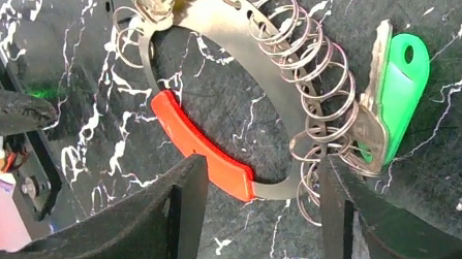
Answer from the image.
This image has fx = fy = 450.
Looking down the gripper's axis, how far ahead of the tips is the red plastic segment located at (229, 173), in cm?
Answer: 3.4
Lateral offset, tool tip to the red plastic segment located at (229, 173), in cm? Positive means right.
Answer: -1.8
